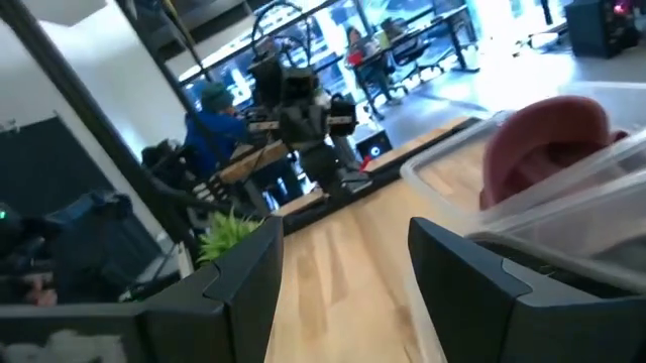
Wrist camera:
camera range to point 258,163	73.8 inches.
point 499,222 distance from viewpoint	11.1 inches.
depth reading for point 409,37	180.7 inches.
camera proximity point 131,65 vs point 402,157	Point 402,157.
depth at point 31,25	24.5 inches.
